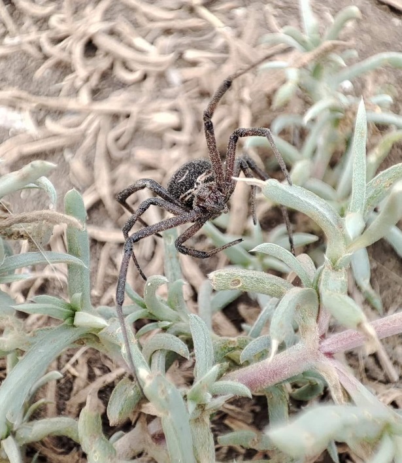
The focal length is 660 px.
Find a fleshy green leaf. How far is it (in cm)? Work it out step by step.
Location: (359, 163)
Endpoints: (357, 212), (362, 99)
Apparent size = √((362 − 357)² + (212 − 99)²) = 113 px
True size ≈ 2.0 cm
Depth = focal length × true size / apparent size = 660 × 2.0 / 113 = 11.7 cm
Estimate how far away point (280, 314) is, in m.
0.111
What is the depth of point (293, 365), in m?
0.122
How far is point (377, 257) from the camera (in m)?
0.166
